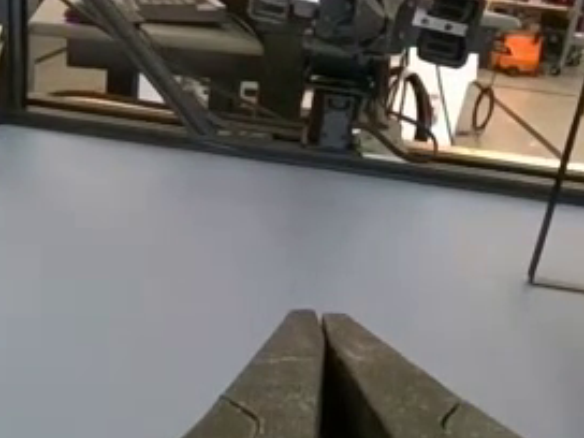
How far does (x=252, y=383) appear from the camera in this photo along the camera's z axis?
0.08 metres

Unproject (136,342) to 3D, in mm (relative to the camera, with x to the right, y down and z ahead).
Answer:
(-98, 77, 425)

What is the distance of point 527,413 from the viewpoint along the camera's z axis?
0.42 m

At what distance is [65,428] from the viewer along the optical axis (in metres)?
0.34

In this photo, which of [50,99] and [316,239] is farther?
[50,99]

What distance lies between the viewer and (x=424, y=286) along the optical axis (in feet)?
1.83

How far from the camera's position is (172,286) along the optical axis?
49.8cm

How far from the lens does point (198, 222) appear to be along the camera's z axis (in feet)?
1.99

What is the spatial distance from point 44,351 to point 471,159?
604mm

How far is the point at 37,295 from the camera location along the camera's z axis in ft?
1.50

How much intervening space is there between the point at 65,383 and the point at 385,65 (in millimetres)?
492

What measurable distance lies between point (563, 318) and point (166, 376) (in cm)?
31.6

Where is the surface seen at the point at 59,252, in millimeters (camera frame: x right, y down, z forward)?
(-180, 26, 520)

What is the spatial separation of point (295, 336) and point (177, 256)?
0.46m

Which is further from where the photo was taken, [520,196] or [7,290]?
[520,196]

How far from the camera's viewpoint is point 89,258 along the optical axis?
1.696 ft

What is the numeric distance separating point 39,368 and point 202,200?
0.965ft

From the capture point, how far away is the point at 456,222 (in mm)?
696

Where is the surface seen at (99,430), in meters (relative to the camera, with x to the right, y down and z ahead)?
(-0.098, 0.108, 0.345)

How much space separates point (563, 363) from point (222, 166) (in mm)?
408

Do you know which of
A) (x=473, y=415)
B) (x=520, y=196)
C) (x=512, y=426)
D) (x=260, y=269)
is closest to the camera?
(x=473, y=415)

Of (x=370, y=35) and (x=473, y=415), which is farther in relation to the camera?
(x=370, y=35)

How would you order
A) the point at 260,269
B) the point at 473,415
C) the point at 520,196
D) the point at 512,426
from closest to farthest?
the point at 473,415, the point at 512,426, the point at 260,269, the point at 520,196
